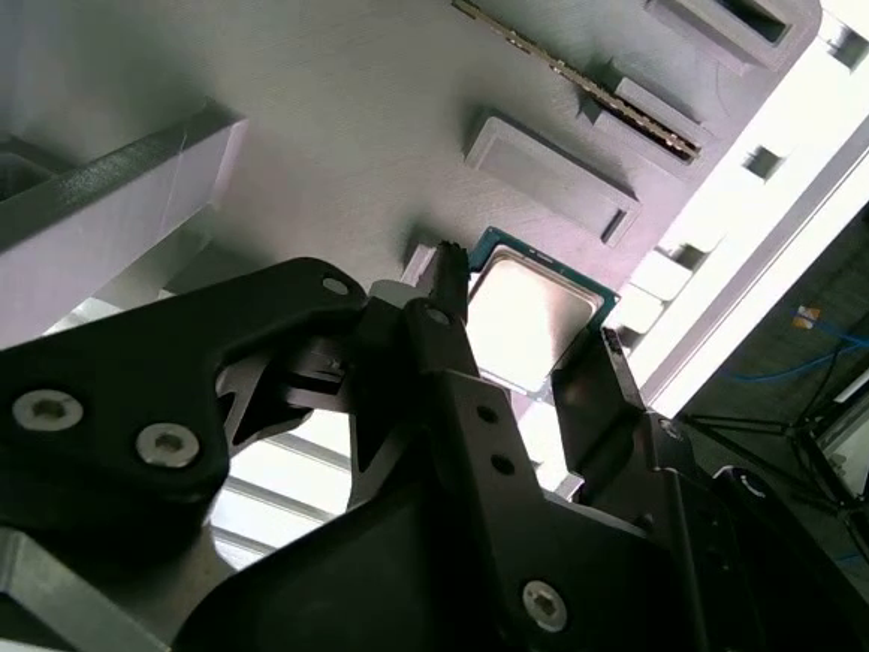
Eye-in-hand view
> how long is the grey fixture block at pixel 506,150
Approx. 5.7 centimeters
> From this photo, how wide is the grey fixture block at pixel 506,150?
Approx. 1.7 centimeters
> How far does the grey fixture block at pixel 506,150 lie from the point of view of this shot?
Approx. 18.4 centimeters
